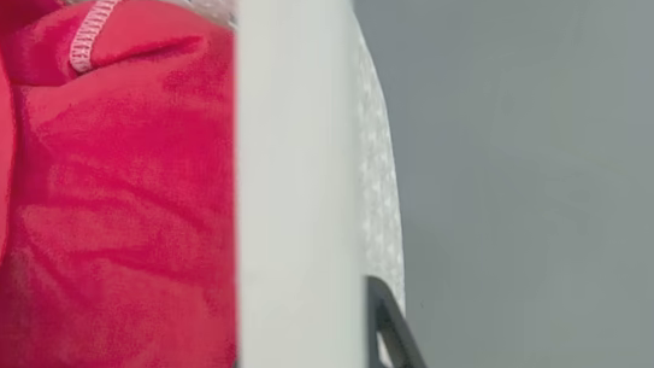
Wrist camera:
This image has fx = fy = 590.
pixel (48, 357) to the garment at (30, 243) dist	3.2 cm
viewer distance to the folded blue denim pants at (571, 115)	Not in view
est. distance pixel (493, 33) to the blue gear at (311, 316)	Not in frame
